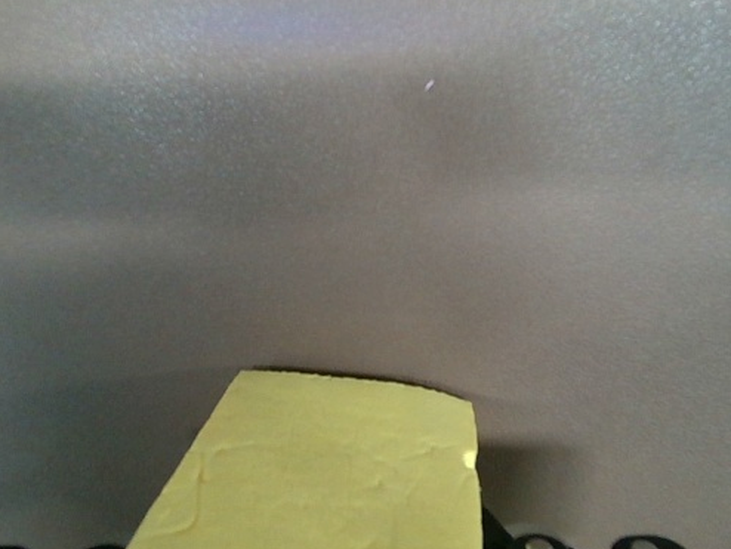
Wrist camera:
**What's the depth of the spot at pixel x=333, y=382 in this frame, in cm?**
14.3

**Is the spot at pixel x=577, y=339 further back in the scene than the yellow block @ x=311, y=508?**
Yes.

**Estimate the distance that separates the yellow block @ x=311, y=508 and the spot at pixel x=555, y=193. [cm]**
8.2

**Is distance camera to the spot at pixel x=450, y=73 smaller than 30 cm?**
Yes.

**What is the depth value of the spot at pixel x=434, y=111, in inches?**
4.8

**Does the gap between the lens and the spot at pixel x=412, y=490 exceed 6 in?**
No.

